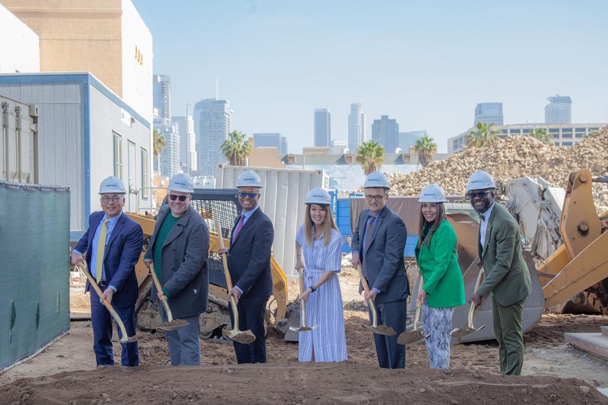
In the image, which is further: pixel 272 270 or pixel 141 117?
pixel 141 117

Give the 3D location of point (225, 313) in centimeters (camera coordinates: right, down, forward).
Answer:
(-102, 144, 874)

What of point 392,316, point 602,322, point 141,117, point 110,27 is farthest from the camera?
point 110,27

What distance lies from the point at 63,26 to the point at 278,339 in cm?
2653

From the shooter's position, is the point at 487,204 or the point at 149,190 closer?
the point at 487,204

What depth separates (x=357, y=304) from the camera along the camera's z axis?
1315 cm

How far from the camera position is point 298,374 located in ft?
15.4

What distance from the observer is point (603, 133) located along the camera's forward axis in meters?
37.3

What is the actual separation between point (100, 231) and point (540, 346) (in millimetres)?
5939

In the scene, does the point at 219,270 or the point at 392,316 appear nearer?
the point at 392,316

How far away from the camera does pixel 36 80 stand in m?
13.7

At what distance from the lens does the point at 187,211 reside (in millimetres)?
5783

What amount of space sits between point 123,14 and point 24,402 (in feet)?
99.8

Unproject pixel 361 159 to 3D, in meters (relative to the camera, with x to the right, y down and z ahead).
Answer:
(6.03, -4.47, 70.38)

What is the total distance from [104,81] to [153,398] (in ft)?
97.1

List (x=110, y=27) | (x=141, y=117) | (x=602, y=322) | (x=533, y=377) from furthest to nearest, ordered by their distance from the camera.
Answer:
(x=110, y=27)
(x=141, y=117)
(x=602, y=322)
(x=533, y=377)

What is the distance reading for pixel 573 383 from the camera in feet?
14.2

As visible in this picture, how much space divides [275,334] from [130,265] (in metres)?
3.96

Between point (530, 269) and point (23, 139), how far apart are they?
22.0 feet

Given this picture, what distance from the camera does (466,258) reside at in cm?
954

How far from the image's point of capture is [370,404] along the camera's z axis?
3.91m

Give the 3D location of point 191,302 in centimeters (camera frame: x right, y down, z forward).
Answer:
(-95, 84, 568)

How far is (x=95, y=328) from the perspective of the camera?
6032 millimetres
